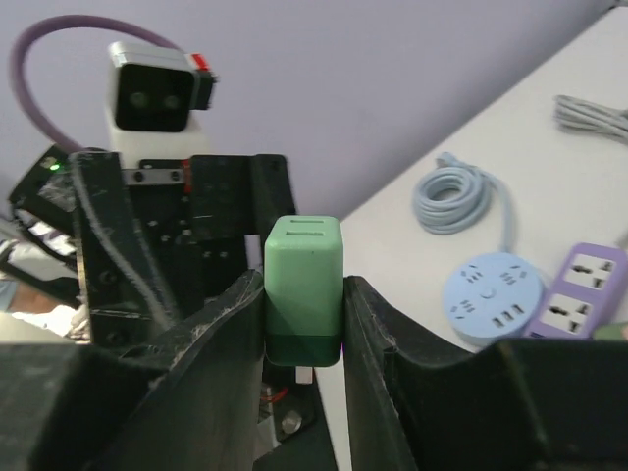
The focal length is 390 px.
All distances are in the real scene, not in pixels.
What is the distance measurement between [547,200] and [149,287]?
1.606 feet

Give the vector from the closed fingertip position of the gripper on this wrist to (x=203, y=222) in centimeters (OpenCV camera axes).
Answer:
(-6.0, -2.5, 7.4)

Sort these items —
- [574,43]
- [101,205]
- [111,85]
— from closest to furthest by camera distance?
[101,205], [111,85], [574,43]

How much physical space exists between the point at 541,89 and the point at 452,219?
0.279 m

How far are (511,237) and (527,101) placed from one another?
0.880ft

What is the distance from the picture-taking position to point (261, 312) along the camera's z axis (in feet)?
0.424

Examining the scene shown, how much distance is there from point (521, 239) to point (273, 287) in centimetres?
44.2

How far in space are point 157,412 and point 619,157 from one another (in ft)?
1.870

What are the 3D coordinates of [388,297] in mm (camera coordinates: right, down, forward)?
(110, 94, 554)

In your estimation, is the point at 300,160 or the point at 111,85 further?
the point at 300,160

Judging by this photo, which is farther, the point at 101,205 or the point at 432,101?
the point at 432,101

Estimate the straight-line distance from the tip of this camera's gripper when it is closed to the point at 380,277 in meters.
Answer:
0.455

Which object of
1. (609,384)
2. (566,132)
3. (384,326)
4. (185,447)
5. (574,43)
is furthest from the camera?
(574,43)

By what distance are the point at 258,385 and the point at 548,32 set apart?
2.637 feet

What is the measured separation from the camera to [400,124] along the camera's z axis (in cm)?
71.1

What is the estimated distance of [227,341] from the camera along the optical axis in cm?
8.3

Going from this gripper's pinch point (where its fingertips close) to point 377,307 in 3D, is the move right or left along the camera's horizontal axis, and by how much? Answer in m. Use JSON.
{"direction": "right", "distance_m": 0.020}

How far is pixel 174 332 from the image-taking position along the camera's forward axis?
8.7 centimetres

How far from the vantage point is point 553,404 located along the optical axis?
0.031 meters

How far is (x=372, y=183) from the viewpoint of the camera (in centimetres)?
76.7

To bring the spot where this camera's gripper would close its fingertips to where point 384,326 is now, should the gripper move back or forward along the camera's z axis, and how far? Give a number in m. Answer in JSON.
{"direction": "back", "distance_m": 0.059}

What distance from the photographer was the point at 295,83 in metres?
0.638

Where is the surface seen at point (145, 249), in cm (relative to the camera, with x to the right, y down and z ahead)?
(-7.5, 0.8, 17.4)

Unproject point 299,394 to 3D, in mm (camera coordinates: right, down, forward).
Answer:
(-16, 229, 542)

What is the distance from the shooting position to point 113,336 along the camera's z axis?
186 millimetres

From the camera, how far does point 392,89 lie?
0.674 meters

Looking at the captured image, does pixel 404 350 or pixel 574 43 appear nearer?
pixel 404 350
